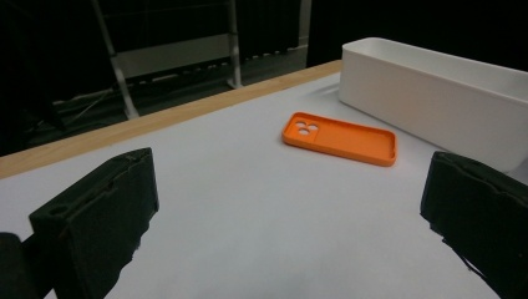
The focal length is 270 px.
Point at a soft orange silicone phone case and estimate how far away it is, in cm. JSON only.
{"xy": [364, 143], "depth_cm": 37.8}
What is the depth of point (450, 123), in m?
0.342
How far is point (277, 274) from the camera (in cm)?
22.9
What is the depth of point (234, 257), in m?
0.242
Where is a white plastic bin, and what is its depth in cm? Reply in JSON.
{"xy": [451, 97], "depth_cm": 32.8}
